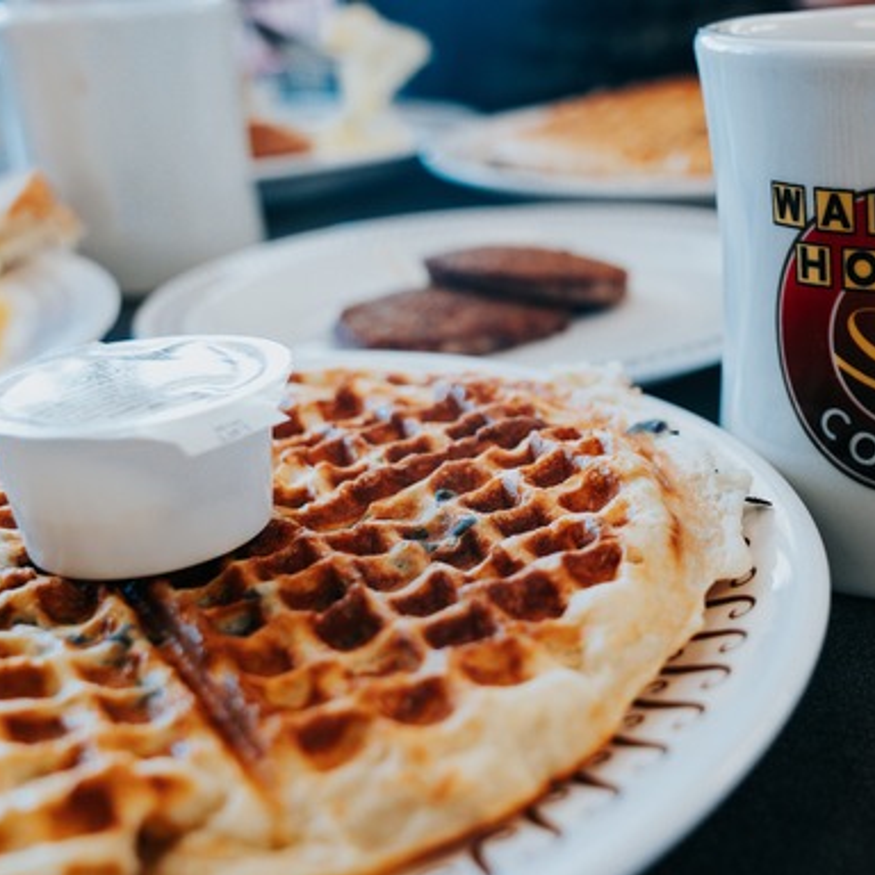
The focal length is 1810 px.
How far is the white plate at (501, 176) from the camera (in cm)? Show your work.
Edge pixels: (426, 170), (713, 179)
Physical size ≈ 11.0 cm
Size in the image = √((713 − 426)² + (179 − 170)²) = 287 px
Distance from the camera = focal length × physical size ÷ size in the image = 1810 × 11.0 ÷ 287 = 69.4 cm
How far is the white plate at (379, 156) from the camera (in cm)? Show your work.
Edge pixels: (259, 159), (459, 123)
Physical size ≈ 8.5 cm
Size in the image = √((459 − 259)² + (159 − 123)²) = 203 px
Distance from the camera = focal length × physical size ÷ size in the image = 1810 × 8.5 ÷ 203 = 75.8 cm
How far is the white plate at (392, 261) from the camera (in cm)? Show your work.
Edge pixels: (141, 305), (721, 305)
Physical size ≈ 17.9 cm
Size in the image = 721 − 141 = 580 px
Distance from the camera = focal length × physical size ÷ size in the image = 1810 × 17.9 ÷ 580 = 55.9 cm
